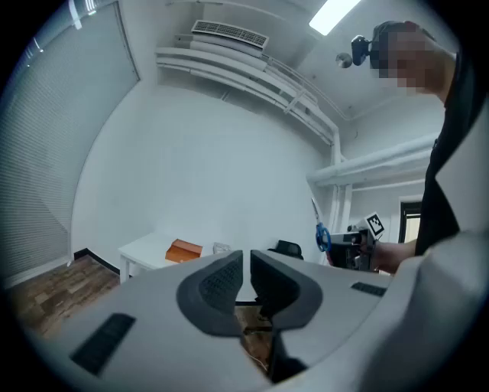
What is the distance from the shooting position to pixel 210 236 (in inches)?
45.88

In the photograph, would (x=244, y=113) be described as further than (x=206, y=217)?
Yes

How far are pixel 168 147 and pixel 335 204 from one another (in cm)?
223.2

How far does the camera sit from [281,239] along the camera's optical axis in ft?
4.708

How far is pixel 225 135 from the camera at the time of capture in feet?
4.269

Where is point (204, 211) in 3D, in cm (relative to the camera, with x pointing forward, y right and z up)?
(116.8, -42.7, -17.2)

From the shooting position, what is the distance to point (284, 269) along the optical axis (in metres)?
0.068

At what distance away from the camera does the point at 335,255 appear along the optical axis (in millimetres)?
243

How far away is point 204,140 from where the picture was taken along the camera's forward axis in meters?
1.218

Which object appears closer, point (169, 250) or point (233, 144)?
point (169, 250)

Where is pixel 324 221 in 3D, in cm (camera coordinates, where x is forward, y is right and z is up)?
(166.3, 132.7, -43.6)

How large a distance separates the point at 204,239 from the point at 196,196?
0.464 m

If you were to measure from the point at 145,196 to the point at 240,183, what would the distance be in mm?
1044

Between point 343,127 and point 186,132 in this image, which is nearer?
point 186,132

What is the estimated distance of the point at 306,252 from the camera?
157.0cm

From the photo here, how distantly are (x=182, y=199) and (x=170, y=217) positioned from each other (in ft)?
0.734

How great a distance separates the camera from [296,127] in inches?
66.80
